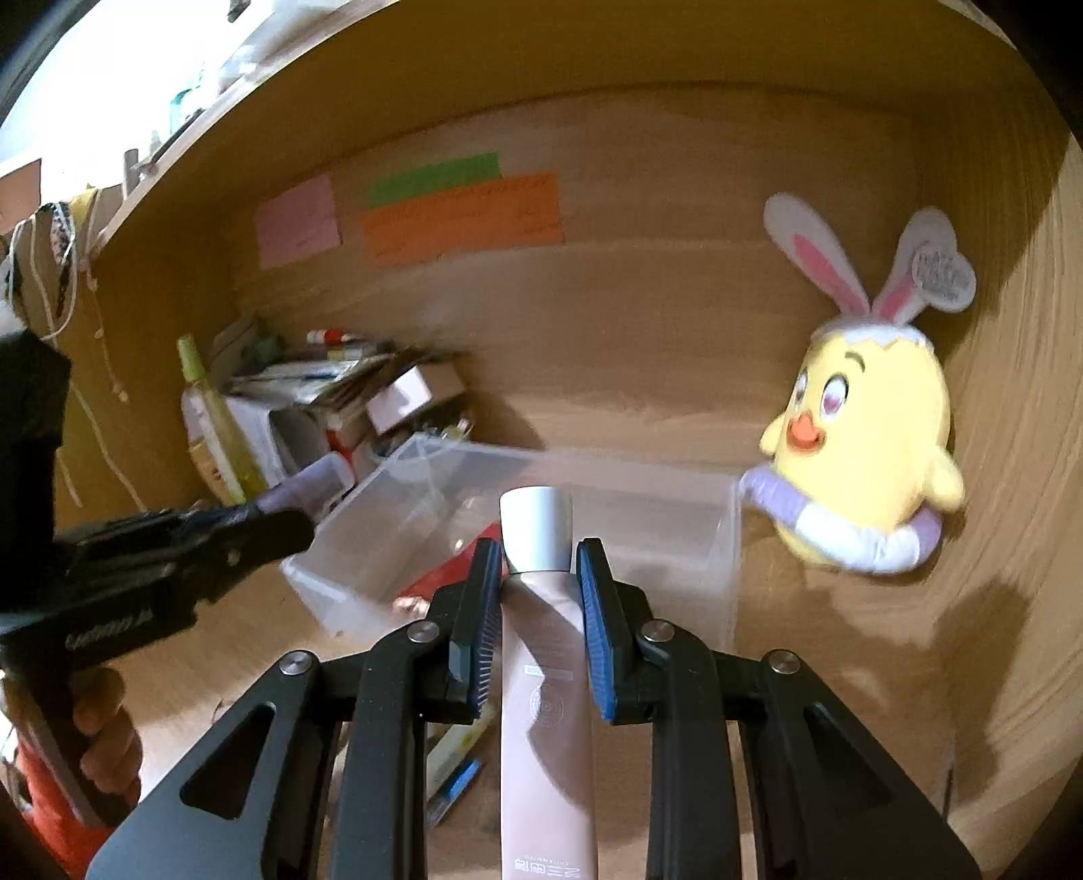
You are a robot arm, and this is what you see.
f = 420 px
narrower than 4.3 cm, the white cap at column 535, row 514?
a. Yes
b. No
a. Yes
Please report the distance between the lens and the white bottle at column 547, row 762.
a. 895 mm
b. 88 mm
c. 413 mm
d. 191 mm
b. 88 mm
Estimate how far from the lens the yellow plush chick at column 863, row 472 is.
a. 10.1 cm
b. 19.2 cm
b. 19.2 cm
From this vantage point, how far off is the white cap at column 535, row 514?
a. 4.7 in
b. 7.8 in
a. 4.7 in
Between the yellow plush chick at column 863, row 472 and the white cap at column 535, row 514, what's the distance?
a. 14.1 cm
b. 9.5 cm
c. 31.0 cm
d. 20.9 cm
d. 20.9 cm
